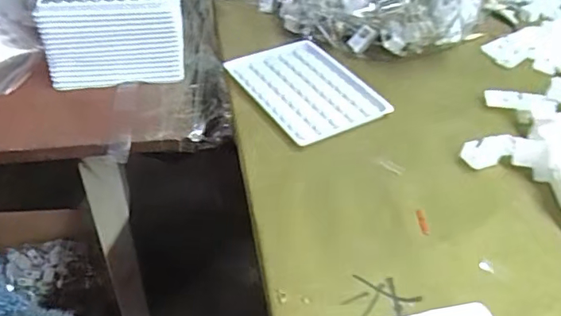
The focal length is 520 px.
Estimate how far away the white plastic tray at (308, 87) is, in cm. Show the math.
Edges: (223, 63), (393, 111)
Actual size: about 15.4 cm
Size in the image = sqrt((393 - 223)^2 + (111 - 63)^2) = 177 px
Distance = focal length * actual size / size in the image = 520 * 15.4 / 177 = 45.2 cm
